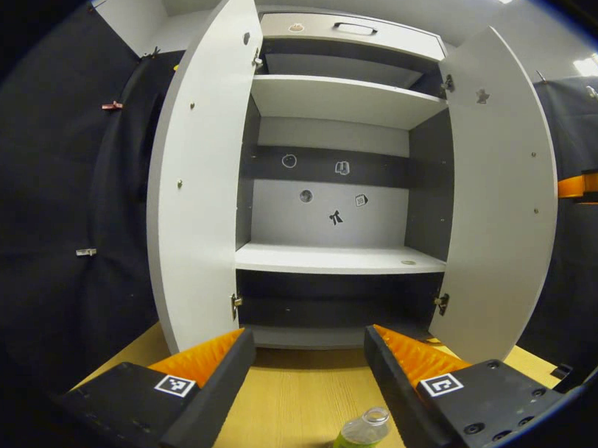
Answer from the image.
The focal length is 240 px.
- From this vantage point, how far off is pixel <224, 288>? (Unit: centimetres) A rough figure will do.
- 38 cm
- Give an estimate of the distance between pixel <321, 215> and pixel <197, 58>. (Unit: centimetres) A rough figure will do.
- 60 cm
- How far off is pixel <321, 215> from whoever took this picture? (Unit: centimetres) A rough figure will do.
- 72 cm
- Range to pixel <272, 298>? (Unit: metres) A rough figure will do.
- 0.70 m
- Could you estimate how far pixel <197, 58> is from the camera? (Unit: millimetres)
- 180 mm
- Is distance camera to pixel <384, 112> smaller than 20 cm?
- no
